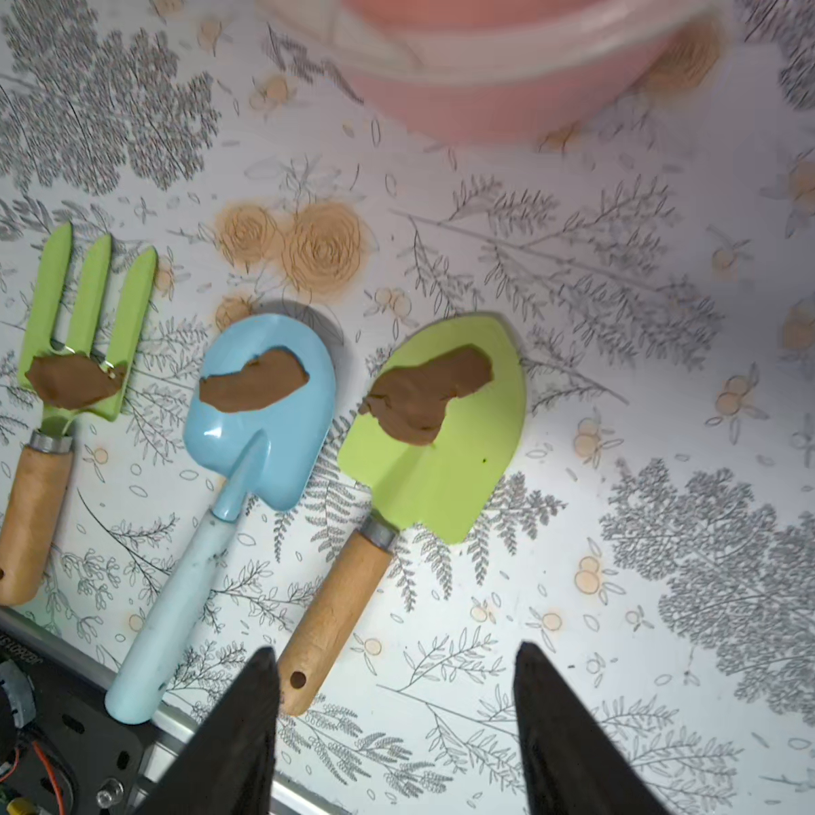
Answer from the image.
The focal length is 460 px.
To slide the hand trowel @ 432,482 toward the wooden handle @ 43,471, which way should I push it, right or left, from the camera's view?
left
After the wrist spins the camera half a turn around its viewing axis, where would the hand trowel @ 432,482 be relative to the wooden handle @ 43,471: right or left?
left
